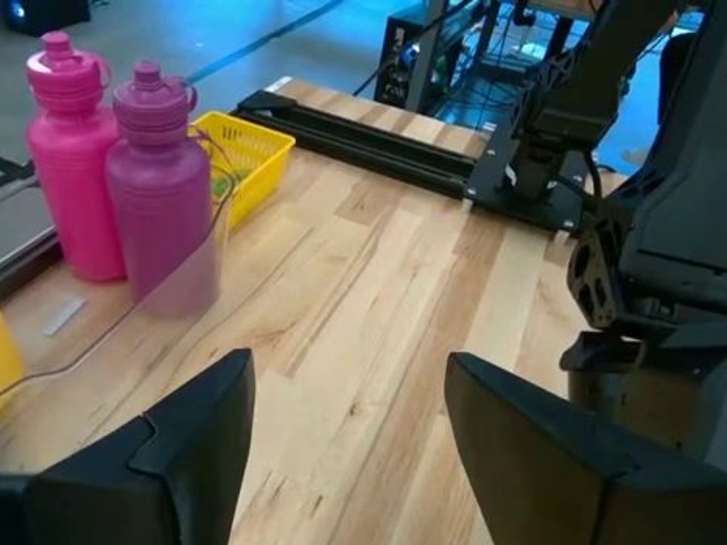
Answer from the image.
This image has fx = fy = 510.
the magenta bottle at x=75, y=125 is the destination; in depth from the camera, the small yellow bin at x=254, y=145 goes closer
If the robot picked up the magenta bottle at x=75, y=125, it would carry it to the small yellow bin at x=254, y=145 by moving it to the right in the frame.
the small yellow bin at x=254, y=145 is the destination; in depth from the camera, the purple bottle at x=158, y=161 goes farther
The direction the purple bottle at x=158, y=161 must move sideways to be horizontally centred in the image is right.
